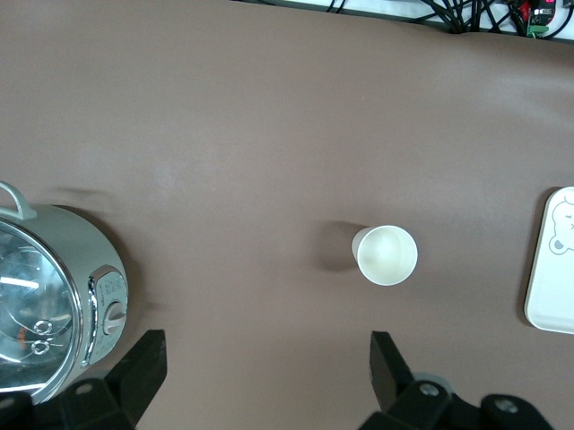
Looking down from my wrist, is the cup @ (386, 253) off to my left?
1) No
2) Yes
1

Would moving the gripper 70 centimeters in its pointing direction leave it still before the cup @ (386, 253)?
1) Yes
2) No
2

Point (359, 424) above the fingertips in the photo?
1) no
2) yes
1

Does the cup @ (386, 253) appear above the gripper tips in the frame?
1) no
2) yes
2

